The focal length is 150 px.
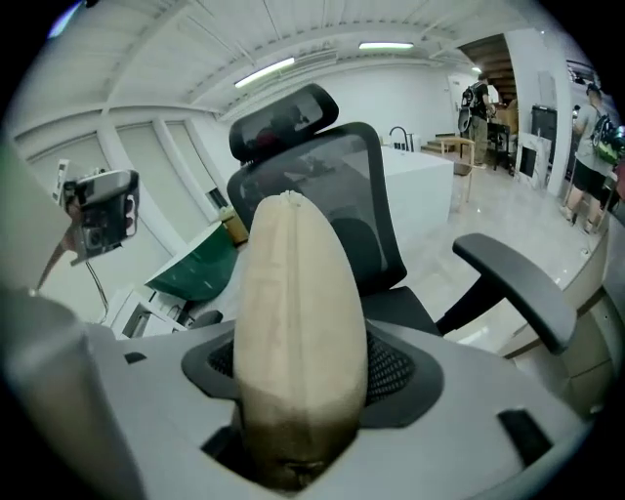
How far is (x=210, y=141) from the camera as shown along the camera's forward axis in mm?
2492

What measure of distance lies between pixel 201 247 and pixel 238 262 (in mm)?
667

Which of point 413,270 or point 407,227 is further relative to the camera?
point 407,227

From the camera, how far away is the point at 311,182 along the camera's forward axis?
1.422 feet

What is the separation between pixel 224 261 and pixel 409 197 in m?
2.00

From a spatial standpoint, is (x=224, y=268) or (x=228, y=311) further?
(x=224, y=268)

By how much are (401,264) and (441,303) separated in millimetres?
593

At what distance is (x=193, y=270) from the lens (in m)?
1.19

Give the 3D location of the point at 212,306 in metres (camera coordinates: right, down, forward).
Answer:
(-1.142, 0.672, 1.402)

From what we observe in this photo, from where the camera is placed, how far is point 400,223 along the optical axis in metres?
1.13

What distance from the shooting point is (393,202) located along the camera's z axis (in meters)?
1.03

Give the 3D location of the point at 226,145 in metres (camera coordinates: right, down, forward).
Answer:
(-2.276, -2.614, 3.049)

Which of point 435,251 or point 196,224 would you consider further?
point 196,224

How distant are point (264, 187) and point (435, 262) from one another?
46.29 inches

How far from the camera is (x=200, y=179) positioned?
2.32m

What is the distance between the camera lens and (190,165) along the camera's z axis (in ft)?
6.92

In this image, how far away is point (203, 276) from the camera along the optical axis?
130.7 centimetres
